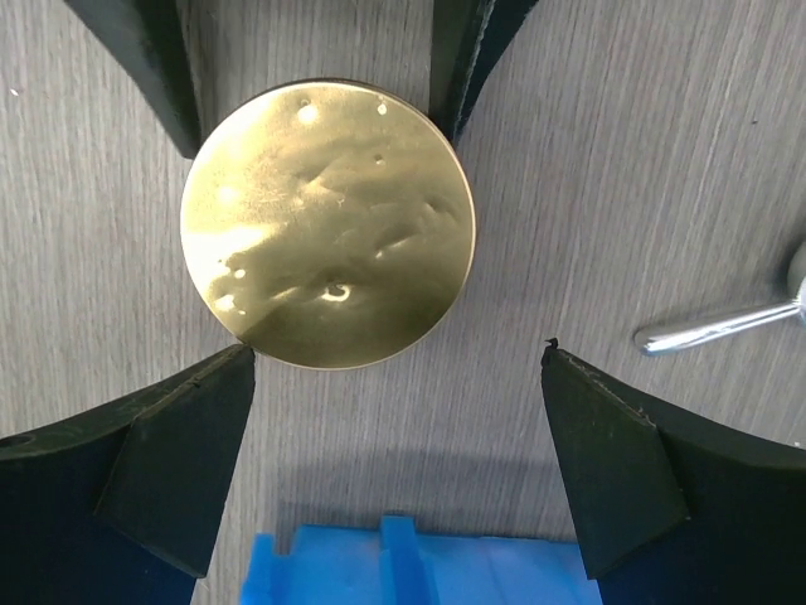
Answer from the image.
Quick check: width of the gold lid? Give it in centimeters. Round it. Answer: 8 cm
Which has the larger depth value, the blue bin or the gold lid? Answer: the blue bin
